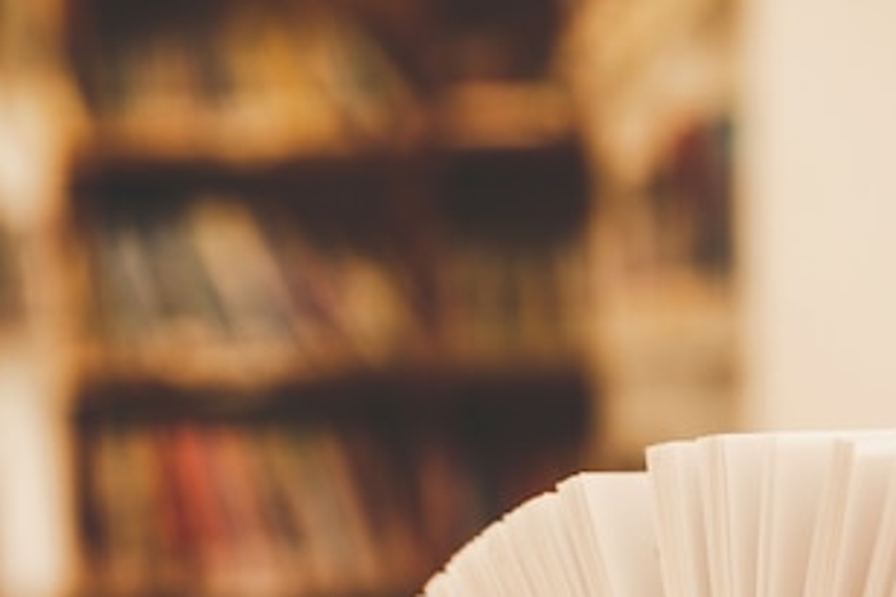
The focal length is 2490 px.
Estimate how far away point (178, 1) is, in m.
4.282
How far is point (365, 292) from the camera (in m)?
4.261
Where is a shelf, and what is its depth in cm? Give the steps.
Position in the image: (231, 149)
Endpoints: (71, 152), (423, 144)
Size in pixels = √((423 - 71)² + (152 - 144)²) = 352 px
True size ≈ 60.0 cm
Distance = focal length × true size / size in pixels = 2490 × 60.0 / 352 = 424.4 cm
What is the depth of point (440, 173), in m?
4.217
